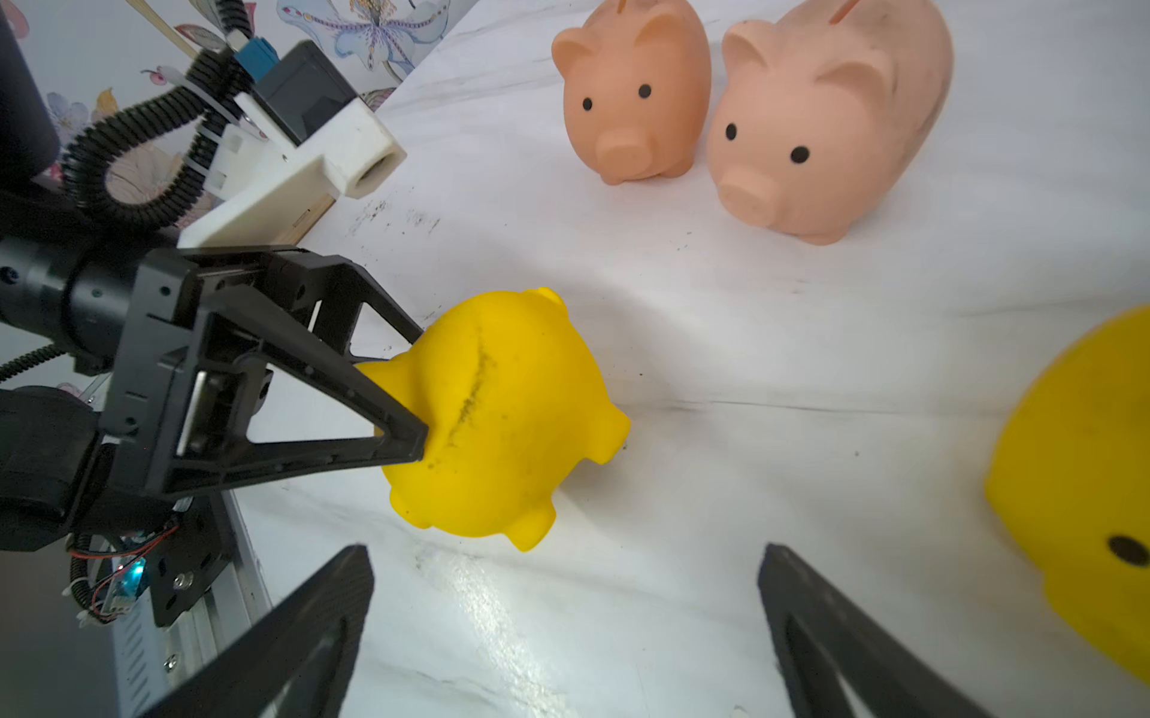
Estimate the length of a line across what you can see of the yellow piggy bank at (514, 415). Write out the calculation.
Real size ≈ 10.1 cm
Edge pixels: (390, 485), (598, 369)
Size in pixels = √((598 − 390)² + (485 − 369)²) = 238 px
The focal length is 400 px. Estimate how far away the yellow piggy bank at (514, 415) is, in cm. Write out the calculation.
Distance from the camera = focal length × real size / size in pixels = 400 × 10.1 / 238 = 17.0 cm
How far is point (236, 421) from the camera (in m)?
0.13
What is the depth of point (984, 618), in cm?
15.8
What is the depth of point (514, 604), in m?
0.22
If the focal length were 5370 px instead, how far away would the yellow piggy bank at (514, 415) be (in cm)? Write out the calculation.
Distance from the camera = focal length × real size / size in pixels = 5370 × 10.1 / 238 = 227.9 cm
